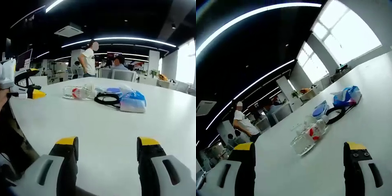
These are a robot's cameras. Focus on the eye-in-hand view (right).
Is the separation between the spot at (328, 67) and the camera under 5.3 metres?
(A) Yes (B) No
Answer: A
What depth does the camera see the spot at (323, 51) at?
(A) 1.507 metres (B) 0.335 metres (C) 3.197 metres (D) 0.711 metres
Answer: C
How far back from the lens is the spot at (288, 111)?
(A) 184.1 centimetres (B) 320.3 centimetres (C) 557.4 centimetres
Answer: A
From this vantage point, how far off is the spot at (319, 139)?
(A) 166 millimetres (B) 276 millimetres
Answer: B
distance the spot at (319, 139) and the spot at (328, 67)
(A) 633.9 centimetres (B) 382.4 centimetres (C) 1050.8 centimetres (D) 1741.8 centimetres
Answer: B
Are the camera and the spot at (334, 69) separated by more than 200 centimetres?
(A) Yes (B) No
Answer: A
